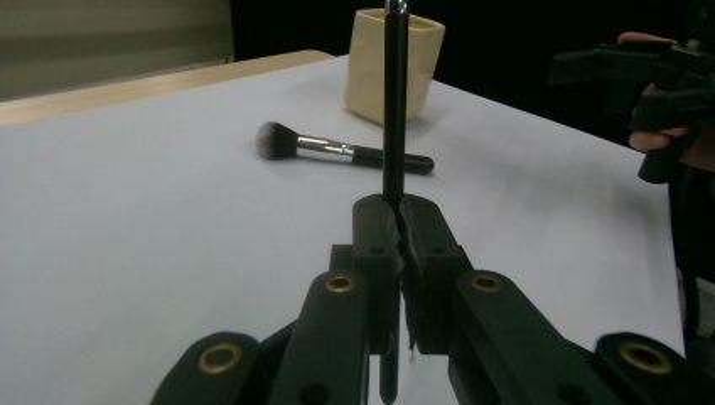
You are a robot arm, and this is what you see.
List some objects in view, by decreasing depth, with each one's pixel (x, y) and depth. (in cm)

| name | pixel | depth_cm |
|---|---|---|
| cream colored cup | [365, 85] | 40.1 |
| fluffy black makeup brush | [275, 140] | 31.8 |

